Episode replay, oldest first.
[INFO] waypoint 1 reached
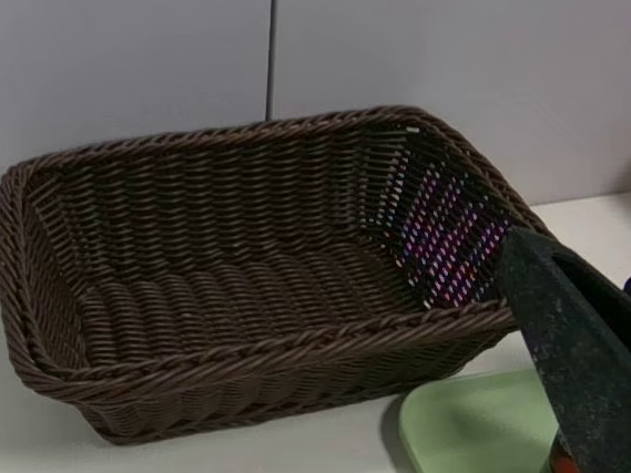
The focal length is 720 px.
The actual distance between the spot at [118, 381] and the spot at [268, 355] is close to seven centimetres.
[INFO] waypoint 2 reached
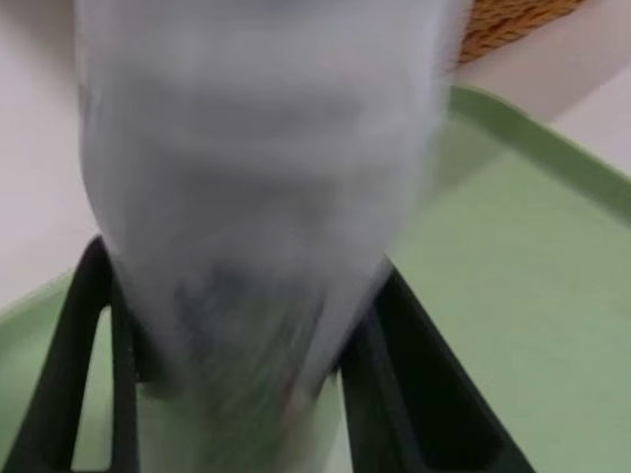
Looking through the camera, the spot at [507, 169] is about twenty-seven centimetres away.
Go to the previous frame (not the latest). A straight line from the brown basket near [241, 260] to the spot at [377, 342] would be nineteen centimetres long.
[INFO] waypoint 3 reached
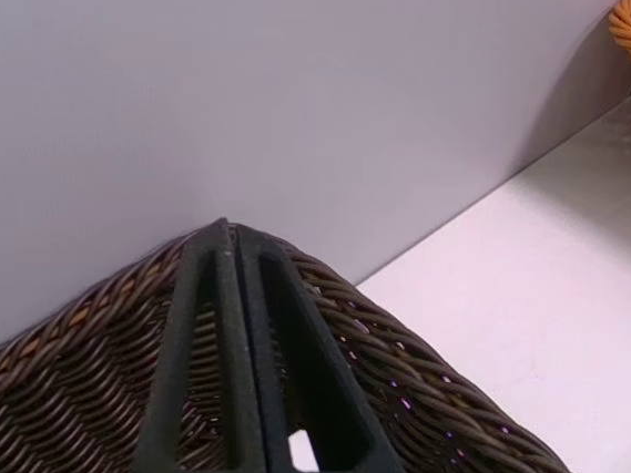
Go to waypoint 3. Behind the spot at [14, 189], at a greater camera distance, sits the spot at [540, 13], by sixteen centimetres.
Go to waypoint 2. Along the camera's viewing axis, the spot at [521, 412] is twenty-one centimetres out.
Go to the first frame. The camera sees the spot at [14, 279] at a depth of thirty-five centimetres.
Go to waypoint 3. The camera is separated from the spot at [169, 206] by twenty-six centimetres.
